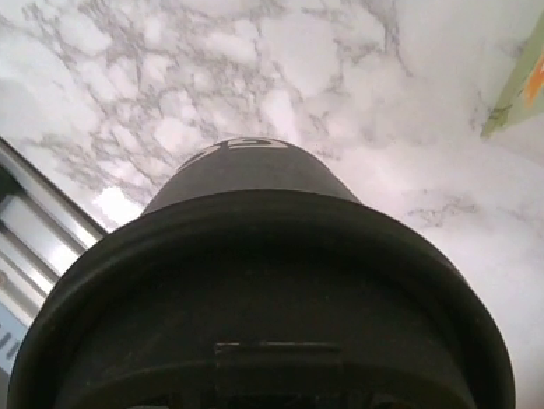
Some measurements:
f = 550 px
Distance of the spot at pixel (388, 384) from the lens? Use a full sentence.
The spot at pixel (388, 384) sits 66 millimeters from the camera.
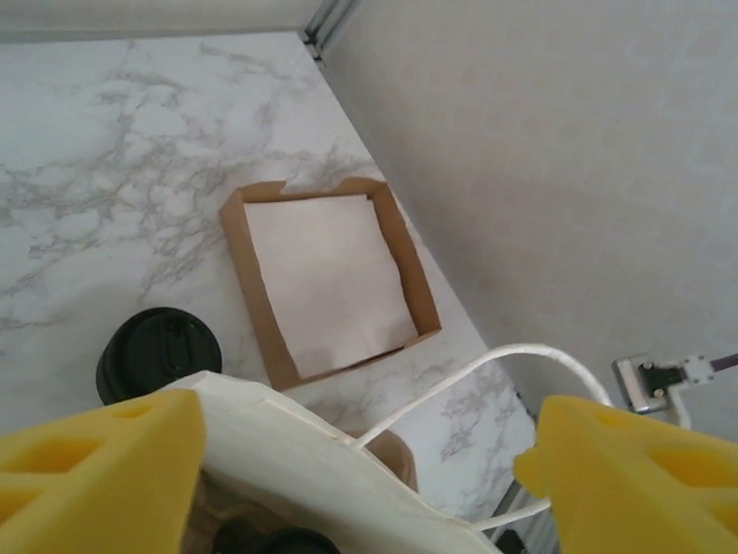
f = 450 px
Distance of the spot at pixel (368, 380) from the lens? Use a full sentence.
The spot at pixel (368, 380) sits 524 millimeters from the camera.
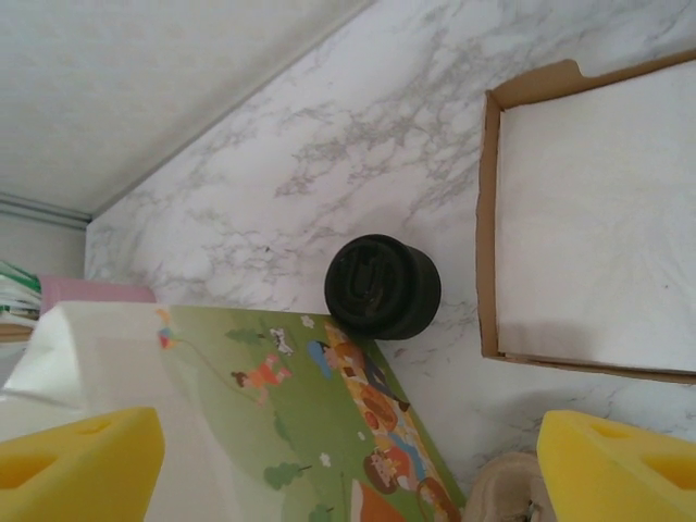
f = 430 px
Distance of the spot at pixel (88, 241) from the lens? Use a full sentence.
The spot at pixel (88, 241) sits 873 millimeters from the camera.
